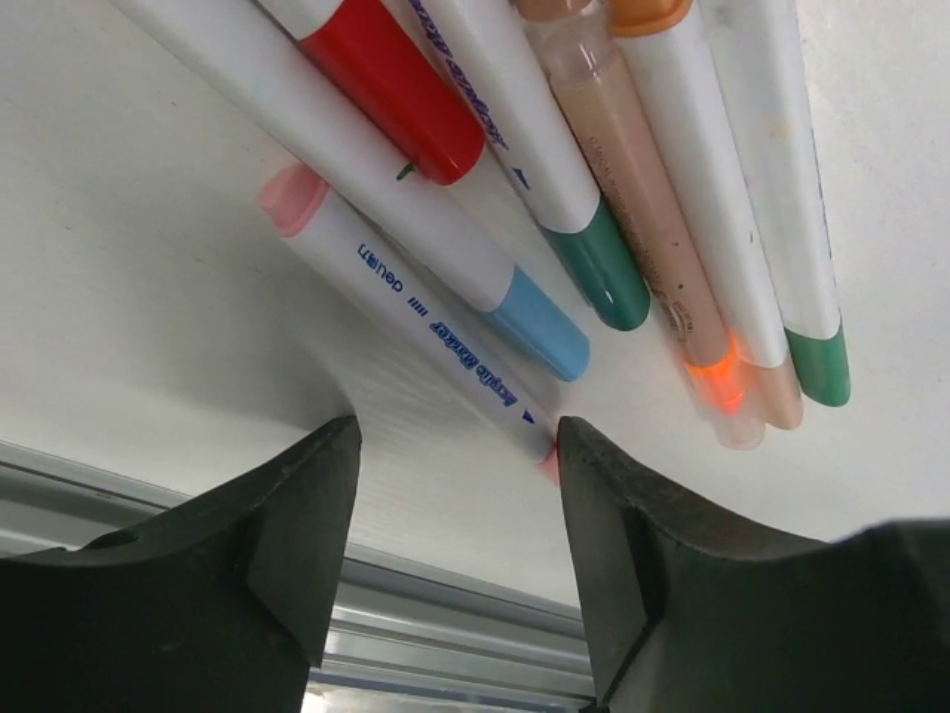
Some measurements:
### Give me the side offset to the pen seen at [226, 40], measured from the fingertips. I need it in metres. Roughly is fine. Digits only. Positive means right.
-0.03

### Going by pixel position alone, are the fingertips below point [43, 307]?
yes

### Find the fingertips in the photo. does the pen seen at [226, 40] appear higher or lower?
higher

